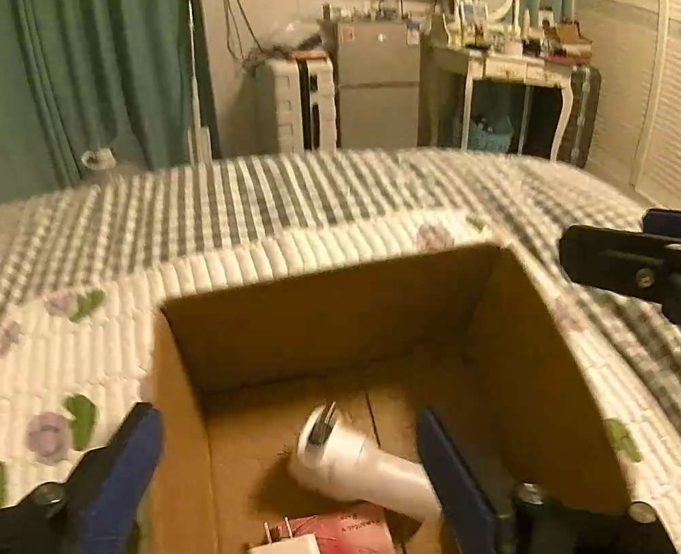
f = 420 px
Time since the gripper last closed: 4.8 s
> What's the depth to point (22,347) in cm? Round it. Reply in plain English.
In camera coordinates, point (22,347) has a depth of 29 centimeters.
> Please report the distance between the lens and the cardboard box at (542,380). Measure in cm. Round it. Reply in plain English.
The camera's distance to the cardboard box at (542,380) comes out to 23 centimeters.
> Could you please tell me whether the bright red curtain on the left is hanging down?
It's hanging, but it's green, not red.
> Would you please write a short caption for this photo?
A robot gripper reaches over an open box on a bed in a bedroom.
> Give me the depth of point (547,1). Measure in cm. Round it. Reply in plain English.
Point (547,1) has a depth from the camera of 196 centimeters.
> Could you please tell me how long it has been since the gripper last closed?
4.8 s
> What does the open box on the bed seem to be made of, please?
Brown cardboard
